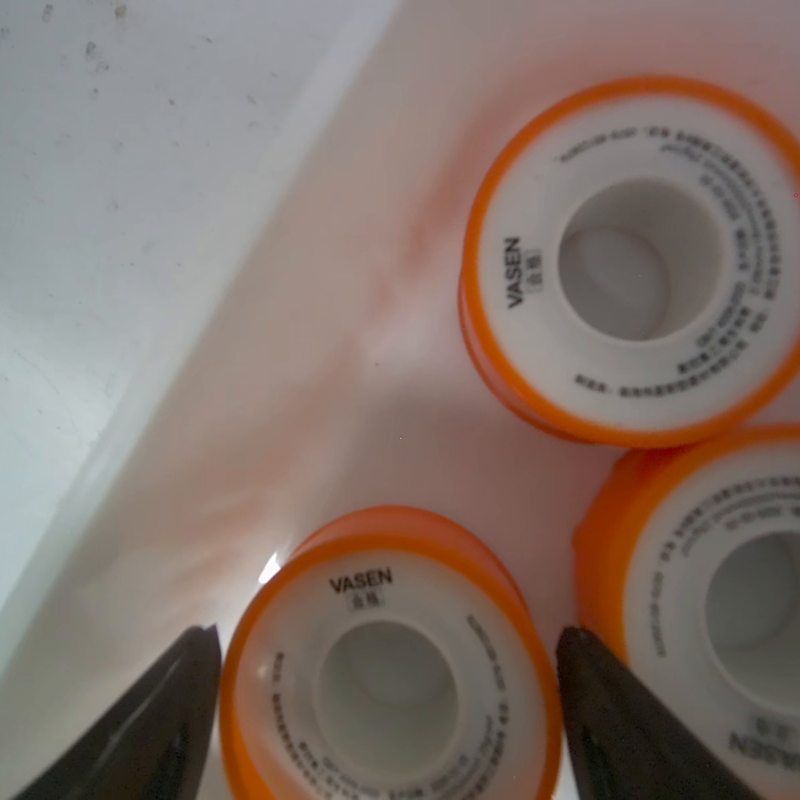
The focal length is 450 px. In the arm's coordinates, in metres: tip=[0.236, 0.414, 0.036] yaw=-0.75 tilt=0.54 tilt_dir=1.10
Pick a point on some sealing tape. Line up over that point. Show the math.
Sealing tape: at (461, 729)
Where the gripper would land: (397, 604)
Offset right in the picture ~ 0.017 m
Offset up in the picture ~ -0.006 m
Picture right, in the arm's axes = (cos(yaw), sin(yaw)) = (cos(-0.75), sin(-0.75)) = (0.732, -0.682)
Picture up, in the arm's axes = (-sin(yaw), cos(yaw)) = (0.682, 0.732)
Move = offset right * picture right + offset up * picture up = 0.017 * (0.732, -0.682) + (-0.006) * (0.682, 0.732) = (0.008, -0.016) m
New position = tip + move = (0.236, 0.414) + (0.008, -0.016) = (0.244, 0.398) m
Length of the move = sqrt(0.008**2 + (-0.016)**2) = 0.018 m
Lined up already (within 0.02 m)? 0.018 < 0.02, so yes
